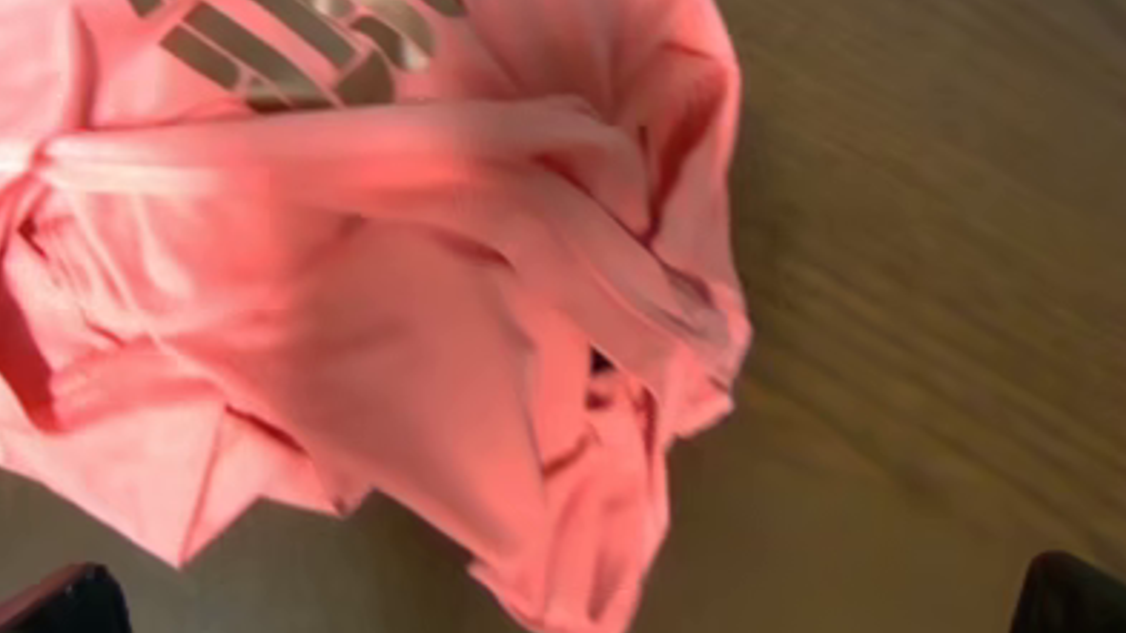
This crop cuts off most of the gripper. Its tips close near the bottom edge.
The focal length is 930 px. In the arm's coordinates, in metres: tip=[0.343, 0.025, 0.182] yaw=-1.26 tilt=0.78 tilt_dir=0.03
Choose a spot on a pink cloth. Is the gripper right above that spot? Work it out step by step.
Pink cloth: at (44, 18)
Going straight down, the gripper lands at: (376, 569)
Gap right in the picture ~ -0.097 m
Gap up in the picture ~ 0.136 m
Picture right, in the arm's axes = (cos(yaw), sin(yaw)) = (cos(-1.26), sin(-1.26)) = (0.306, -0.952)
Picture up, in the arm's axes = (-sin(yaw), cos(yaw)) = (0.952, 0.306)
Move = gap right * picture right + gap up * picture up = -0.097 * (0.306, -0.952) + 0.136 * (0.952, 0.306) = (0.100, 0.134) m
Goal = tip + move = (0.343, 0.025) + (0.100, 0.134) = (0.443, 0.159) m
Distance to move = sqrt(0.100**2 + 0.134**2) = 0.167 m
Lined up (within 0.02 m)? 0.167 >= 0.02, so no
